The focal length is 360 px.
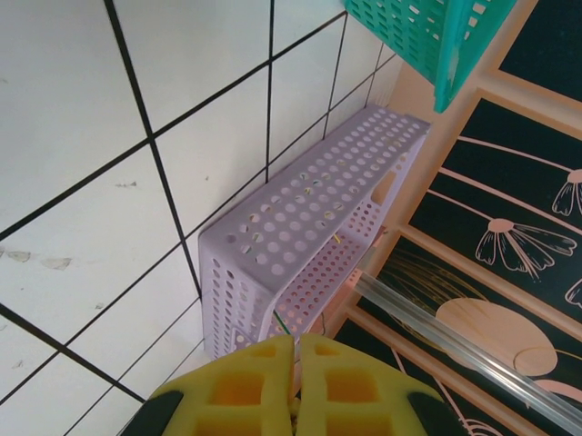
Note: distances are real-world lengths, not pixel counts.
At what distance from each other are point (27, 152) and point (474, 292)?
817 mm

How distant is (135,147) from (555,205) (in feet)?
1.954

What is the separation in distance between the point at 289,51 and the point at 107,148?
0.477 ft

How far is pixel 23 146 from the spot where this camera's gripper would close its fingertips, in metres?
0.126

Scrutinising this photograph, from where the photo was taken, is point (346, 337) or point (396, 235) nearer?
point (396, 235)

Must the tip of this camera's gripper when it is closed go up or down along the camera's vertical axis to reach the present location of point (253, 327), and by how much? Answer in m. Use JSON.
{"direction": "down", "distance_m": 0.055}

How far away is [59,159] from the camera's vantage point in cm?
15.0

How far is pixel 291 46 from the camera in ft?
0.814

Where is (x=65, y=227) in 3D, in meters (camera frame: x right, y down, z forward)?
(-0.107, 0.004, 0.171)

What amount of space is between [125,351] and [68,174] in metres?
0.181

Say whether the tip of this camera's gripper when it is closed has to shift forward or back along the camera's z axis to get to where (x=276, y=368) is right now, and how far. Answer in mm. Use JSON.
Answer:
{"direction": "back", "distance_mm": 21}

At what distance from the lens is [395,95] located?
566 millimetres

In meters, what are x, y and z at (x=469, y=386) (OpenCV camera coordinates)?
(0.431, 0.398, 0.851)

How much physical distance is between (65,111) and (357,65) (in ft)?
0.977

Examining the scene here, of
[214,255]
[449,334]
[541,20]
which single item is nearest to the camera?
[214,255]

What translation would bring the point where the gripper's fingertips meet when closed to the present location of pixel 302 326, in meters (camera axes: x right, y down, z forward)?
(0.017, 0.112, 0.399)

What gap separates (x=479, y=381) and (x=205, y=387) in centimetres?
99.0

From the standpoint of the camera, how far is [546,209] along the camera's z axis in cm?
54.7

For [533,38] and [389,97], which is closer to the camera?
[533,38]

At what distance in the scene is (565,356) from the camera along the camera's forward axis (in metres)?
0.722

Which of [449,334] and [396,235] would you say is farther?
[449,334]

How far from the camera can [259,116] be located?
0.262 m

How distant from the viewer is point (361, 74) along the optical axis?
0.386 m

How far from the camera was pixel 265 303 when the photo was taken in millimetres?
253

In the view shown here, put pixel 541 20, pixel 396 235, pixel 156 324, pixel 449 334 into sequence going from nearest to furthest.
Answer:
pixel 156 324 < pixel 541 20 < pixel 396 235 < pixel 449 334

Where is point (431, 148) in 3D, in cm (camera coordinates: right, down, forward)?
(23.7, -11.9, 59.6)

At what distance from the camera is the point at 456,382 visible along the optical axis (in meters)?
0.855
